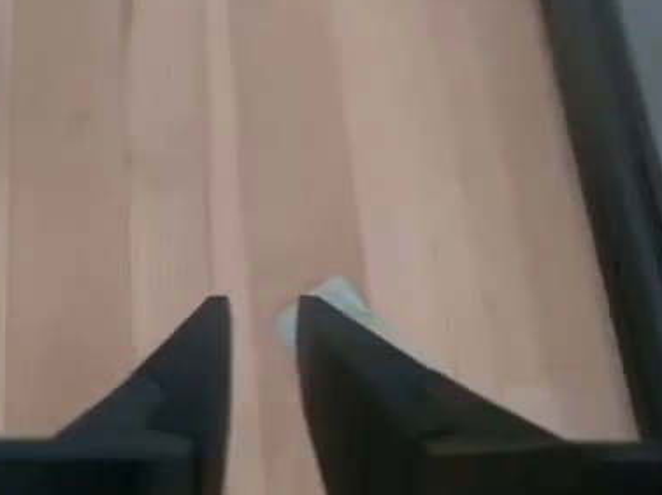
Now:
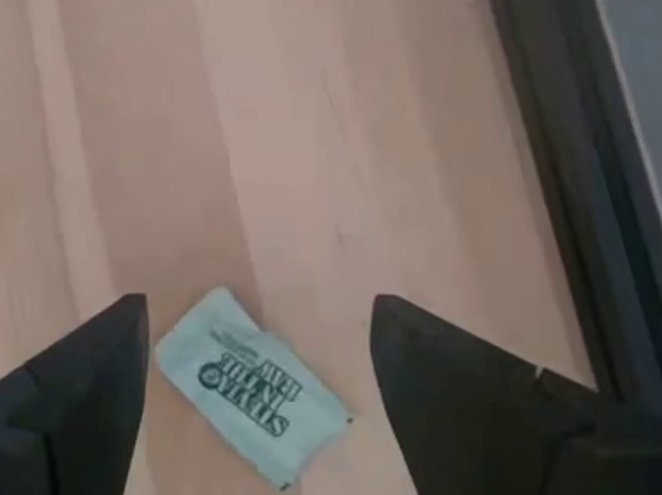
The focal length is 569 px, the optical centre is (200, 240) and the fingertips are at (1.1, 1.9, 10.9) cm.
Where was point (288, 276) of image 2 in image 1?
[390, 270]
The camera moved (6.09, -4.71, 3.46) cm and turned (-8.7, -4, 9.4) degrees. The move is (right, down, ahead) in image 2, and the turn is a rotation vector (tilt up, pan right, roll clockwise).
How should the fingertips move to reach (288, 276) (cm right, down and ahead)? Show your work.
In image 1: (390, 270)
Lens distortion: small
With the camera's turn undone = (390, 270) rotated by (8.7, 4, -9.4) degrees = (432, 147)
Parallax in x = 432 - 288 = 144 px
Pixels from centre = 432 - 200 = 232 px
Depth = (focal length × move right - pixels from centre × move ahead) / parallax = (569 × 6.09 - 232 × 3.46) / 144 = (3465.21 - 802.72) / 144 = 2662.49 / 144 = 18.5 cm
Right of the camera = (x - centre x) × depth / focal length = (288 - 200) × 18.5 / 569 = 2.9 cm
Down from the camera = (y - centre y) × depth / focal length = (276 - 240) × 18.5 / 569 = 1.2 cm
From the fingertips = (right, down, depth) - fingertips = (2.9, 1.2, 18.5) - (1.1, 1.9, 10.9) = (1.8, -0.7, 7.6) cm
Would closing now pinch that exact spot? no
